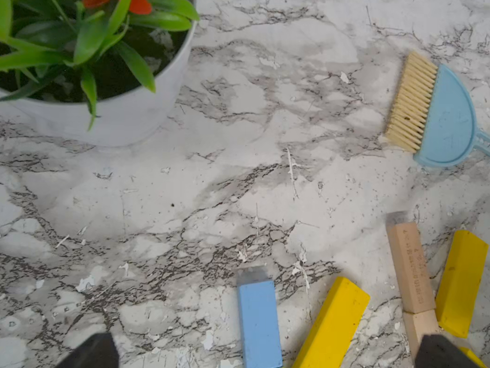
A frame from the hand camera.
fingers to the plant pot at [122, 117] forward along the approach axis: 11.1 centimeters
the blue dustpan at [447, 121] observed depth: 35.4 centimeters
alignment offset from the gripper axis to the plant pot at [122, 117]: 8.1 centimeters left, 3.1 centimeters up
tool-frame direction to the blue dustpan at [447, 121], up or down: down
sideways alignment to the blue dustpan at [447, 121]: 20.7 centimeters right
